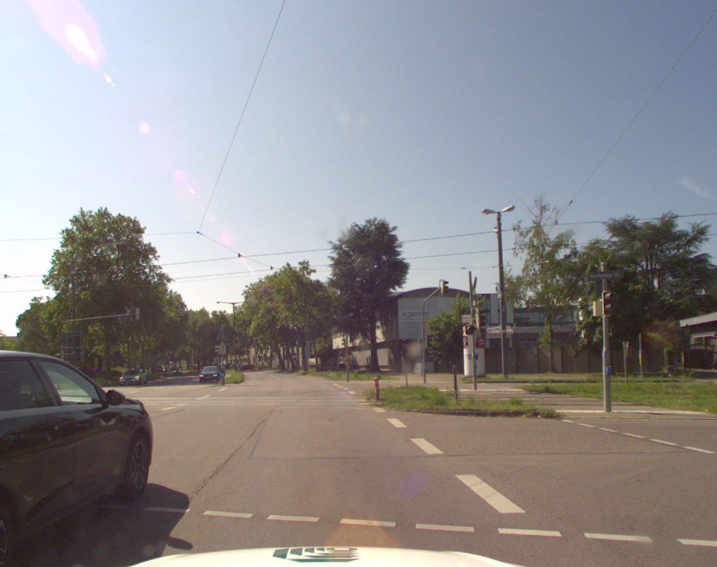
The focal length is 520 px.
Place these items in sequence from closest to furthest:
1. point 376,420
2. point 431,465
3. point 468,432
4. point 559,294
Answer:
1. point 431,465
2. point 468,432
3. point 376,420
4. point 559,294

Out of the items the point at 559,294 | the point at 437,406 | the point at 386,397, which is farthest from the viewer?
the point at 559,294

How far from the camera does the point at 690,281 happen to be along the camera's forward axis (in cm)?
6222

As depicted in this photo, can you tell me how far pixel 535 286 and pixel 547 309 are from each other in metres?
2.64

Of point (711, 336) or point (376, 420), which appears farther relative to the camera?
point (711, 336)

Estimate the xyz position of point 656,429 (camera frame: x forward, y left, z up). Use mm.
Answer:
(10382, -5743, -2838)

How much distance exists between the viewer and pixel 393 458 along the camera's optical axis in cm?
756

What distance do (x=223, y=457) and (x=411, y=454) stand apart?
297 centimetres

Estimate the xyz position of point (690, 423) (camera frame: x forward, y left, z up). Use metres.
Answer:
(11.15, -6.83, -2.90)

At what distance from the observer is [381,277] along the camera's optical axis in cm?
5860

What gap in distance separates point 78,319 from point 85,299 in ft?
7.44

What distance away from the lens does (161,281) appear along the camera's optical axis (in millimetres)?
55229

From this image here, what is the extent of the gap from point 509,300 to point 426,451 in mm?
34742

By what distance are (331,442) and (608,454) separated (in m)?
4.42

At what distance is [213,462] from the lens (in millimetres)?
7388

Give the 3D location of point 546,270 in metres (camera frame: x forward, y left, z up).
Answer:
(42.19, -14.37, 0.84)

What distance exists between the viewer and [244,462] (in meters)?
7.39

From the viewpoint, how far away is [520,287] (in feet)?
137

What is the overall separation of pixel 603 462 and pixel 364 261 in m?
52.5

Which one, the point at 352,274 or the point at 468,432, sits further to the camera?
the point at 352,274

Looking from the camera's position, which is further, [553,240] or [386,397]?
[553,240]

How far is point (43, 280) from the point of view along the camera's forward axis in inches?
2044

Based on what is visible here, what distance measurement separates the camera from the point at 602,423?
11249 millimetres
